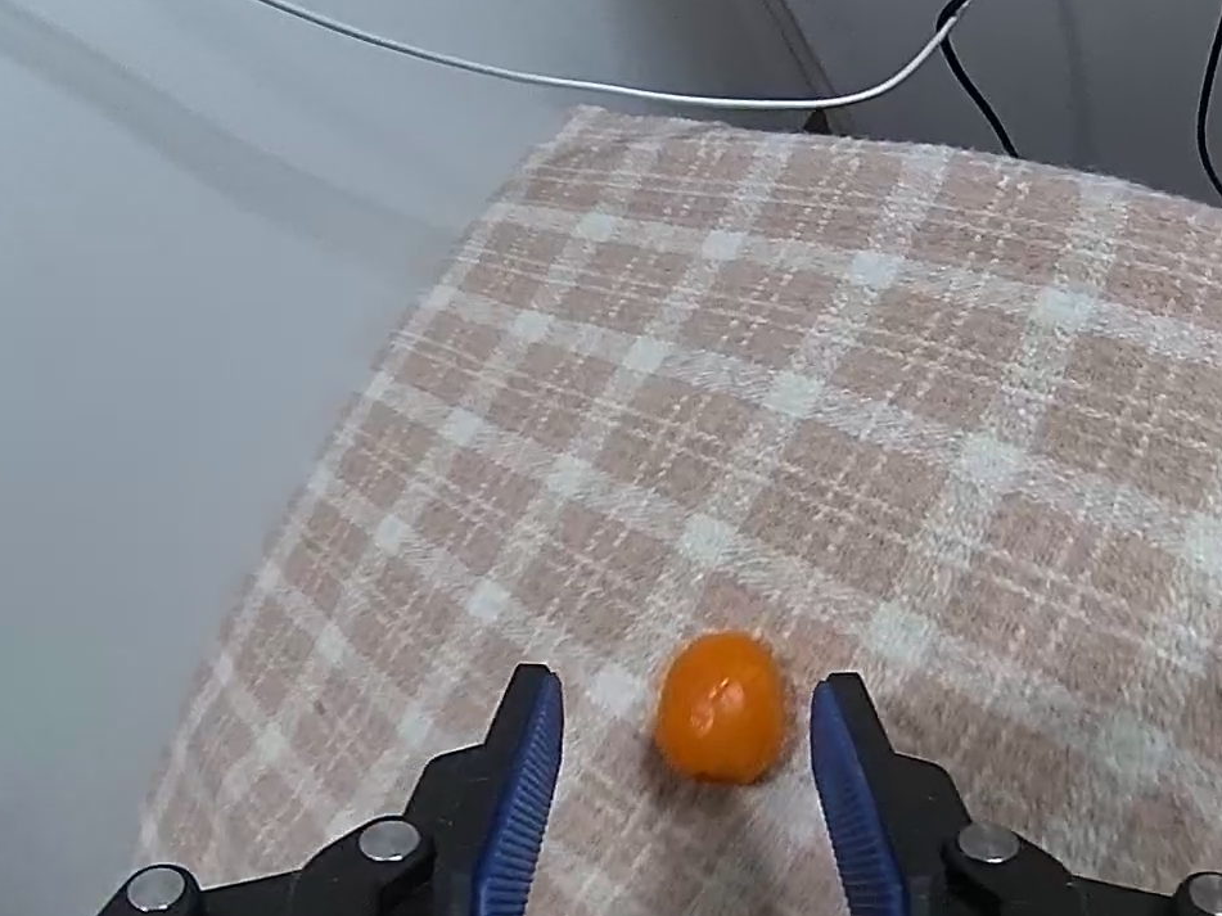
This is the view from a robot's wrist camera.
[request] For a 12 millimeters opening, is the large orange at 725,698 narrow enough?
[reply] no
